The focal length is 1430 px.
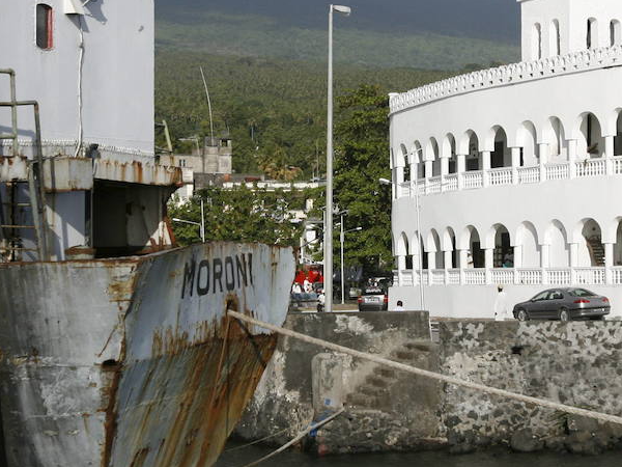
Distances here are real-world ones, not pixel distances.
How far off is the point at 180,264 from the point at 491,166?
122 feet

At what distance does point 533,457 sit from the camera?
1316 inches

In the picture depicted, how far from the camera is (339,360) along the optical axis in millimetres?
35177

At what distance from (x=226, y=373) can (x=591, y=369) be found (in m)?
22.0

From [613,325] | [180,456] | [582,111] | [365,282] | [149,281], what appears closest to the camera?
[149,281]

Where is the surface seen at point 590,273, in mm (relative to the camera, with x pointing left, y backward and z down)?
(-8227, -41768, 1176)

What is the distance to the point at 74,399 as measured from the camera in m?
11.8

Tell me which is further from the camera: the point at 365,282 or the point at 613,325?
the point at 365,282

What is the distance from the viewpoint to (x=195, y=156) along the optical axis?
70897 millimetres

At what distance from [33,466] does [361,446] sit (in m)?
23.2

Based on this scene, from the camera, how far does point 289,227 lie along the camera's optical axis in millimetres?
67643

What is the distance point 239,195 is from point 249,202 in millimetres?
605

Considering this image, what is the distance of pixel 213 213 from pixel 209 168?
14.3ft

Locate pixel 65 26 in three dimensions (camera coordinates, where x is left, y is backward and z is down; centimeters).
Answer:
(245, -1430, -207)

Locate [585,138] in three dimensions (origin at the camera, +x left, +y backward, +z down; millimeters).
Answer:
(-8637, -44592, -2986)

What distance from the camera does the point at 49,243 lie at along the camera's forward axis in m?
12.7

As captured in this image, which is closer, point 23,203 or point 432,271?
point 23,203

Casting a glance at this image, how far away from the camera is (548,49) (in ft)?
170

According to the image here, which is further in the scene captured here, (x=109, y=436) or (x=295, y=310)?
(x=295, y=310)

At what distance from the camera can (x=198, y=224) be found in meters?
62.1

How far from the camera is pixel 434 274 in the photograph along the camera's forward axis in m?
49.5

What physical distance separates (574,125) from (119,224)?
30.4 metres

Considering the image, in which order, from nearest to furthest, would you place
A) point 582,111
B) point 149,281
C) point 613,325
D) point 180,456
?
1. point 149,281
2. point 180,456
3. point 613,325
4. point 582,111
